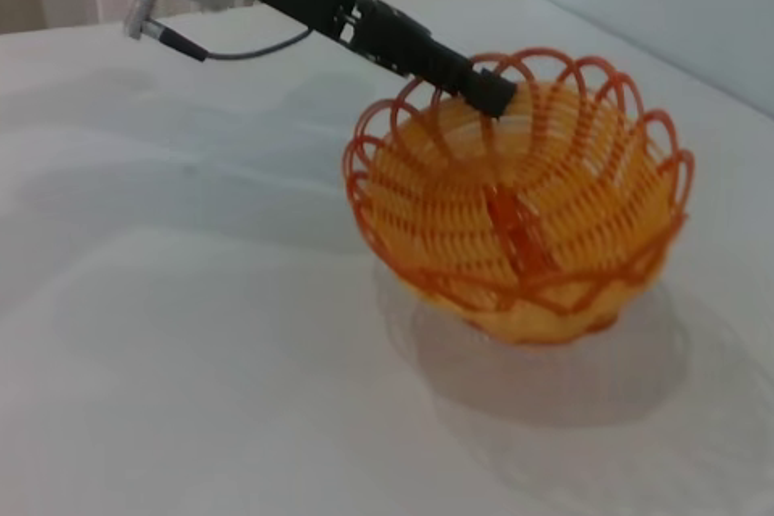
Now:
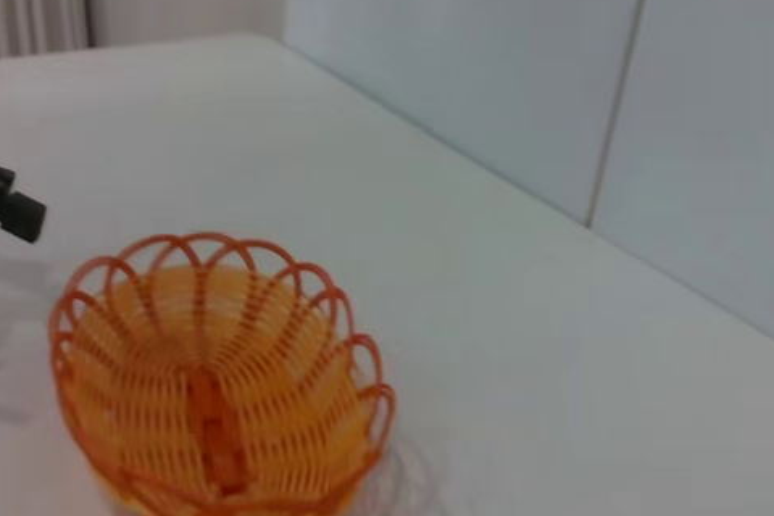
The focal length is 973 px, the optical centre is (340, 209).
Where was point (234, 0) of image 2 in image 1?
out of view
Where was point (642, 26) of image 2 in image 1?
out of view
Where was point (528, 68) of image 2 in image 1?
out of view
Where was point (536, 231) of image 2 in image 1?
out of view
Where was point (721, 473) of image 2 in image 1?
out of view
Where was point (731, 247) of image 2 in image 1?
out of view
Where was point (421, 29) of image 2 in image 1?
out of view
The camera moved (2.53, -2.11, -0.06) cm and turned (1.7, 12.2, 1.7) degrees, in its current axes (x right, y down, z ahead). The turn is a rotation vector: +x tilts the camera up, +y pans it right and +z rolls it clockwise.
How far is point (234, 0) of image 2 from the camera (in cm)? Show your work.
Same point in image 1: out of view, so can't triangulate
Depth ≈ 138.0 cm
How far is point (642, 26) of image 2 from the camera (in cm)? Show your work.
Same point in image 1: out of view, so can't triangulate
Depth ≈ 54.4 cm
